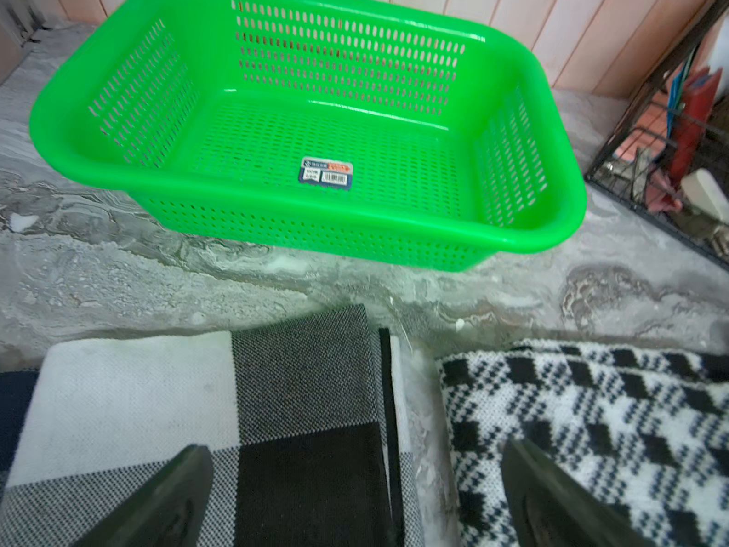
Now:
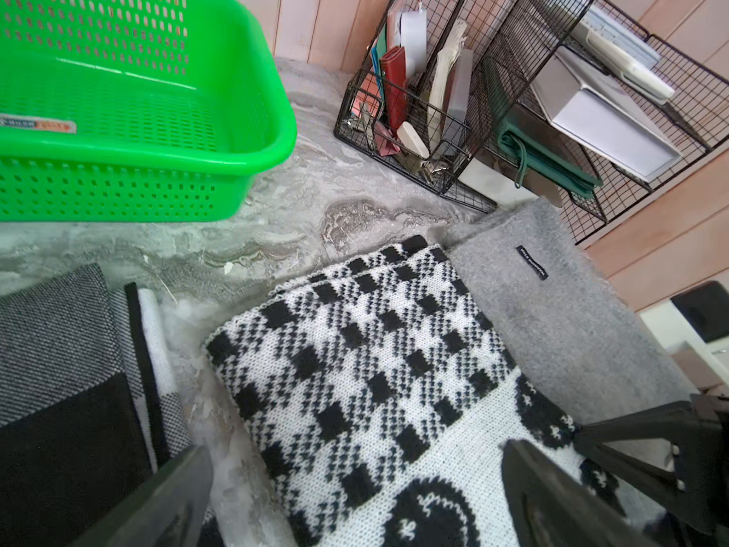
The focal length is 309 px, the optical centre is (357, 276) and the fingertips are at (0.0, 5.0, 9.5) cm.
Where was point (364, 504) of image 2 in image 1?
out of view
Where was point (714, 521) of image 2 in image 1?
out of view
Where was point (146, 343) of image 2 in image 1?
[393, 394]
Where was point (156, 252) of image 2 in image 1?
[400, 295]
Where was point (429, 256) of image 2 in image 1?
out of view
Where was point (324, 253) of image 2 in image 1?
[562, 330]
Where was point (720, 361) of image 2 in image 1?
out of view
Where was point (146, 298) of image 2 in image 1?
[394, 346]
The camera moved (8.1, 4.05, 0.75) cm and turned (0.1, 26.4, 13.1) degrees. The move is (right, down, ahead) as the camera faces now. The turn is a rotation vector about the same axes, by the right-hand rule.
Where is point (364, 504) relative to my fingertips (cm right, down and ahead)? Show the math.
Match in image 1: out of view, so can't triangulate
Depth by eye ~ 17.5 cm
Right of the camera ~ 0.4 cm
Down from the camera ~ 12.1 cm
From the fingertips = (right, down, depth) - fingertips = (0.4, 12.1, 17.5) - (0.0, 5.0, 9.5) = (0.4, 7.1, 8.0) cm
Between the fingers? no
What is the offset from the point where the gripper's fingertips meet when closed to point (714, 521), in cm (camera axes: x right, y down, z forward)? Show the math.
Match in image 1: out of view, so can't triangulate
Depth by eye ~ 19.1 cm
Right of the camera ~ 22.2 cm
Down from the camera ~ 14.2 cm
From the fingertips = (right, down, depth) - fingertips = (22.2, 14.2, 19.1) - (0.0, 5.0, 9.5) = (22.2, 9.2, 9.6) cm
Between the fingers? no
